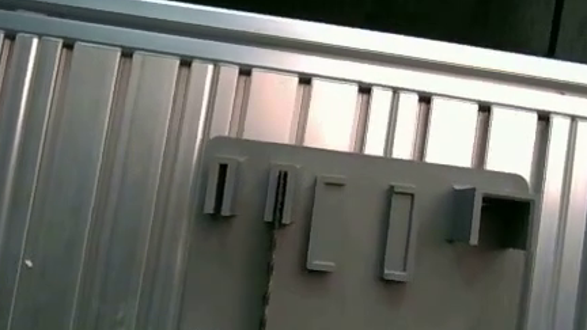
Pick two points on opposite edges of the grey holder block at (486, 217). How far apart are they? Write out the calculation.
True size ≈ 4.6 cm
Edges: (451, 213), (530, 224)
Size in pixels = sqrt((530 - 451)^2 + (224 - 213)^2) = 80 px
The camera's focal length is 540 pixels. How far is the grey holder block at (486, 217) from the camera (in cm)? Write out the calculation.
Distance = focal length * true size / size in pixels = 540 * 4.6 / 80 = 31.1 cm
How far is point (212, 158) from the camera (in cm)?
32.0
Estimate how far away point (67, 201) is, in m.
0.346
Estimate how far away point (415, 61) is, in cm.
35.4
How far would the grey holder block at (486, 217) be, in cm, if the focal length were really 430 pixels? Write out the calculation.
Distance = focal length * true size / size in pixels = 430 * 4.6 / 80 = 24.7 cm
